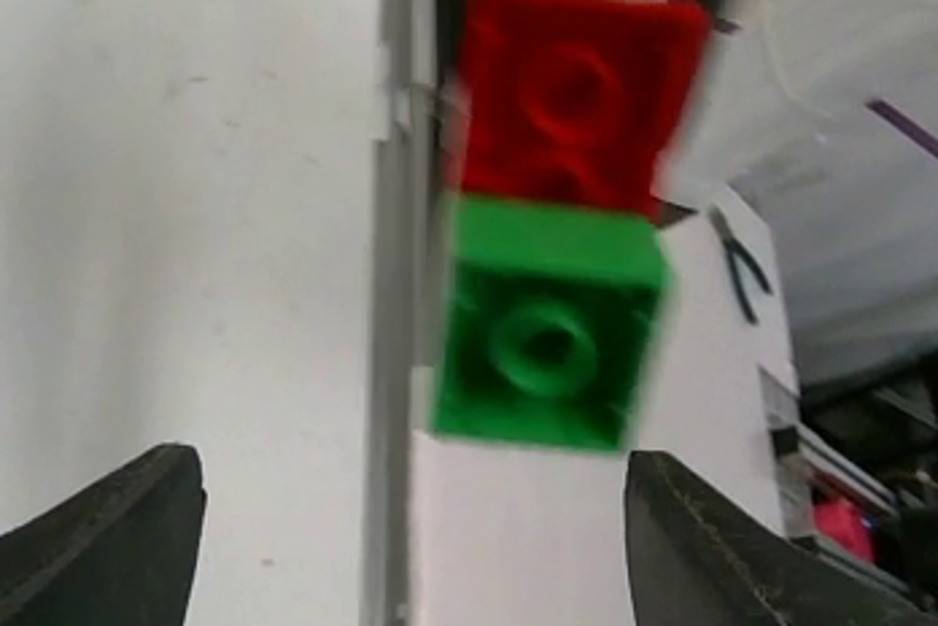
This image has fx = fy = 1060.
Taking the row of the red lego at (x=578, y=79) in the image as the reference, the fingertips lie below it.
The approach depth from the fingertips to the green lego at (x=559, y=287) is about 1.9 cm.
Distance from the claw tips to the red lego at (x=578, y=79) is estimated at 6.1 cm.
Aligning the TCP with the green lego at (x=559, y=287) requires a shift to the right.
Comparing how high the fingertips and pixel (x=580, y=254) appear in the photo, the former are lower.
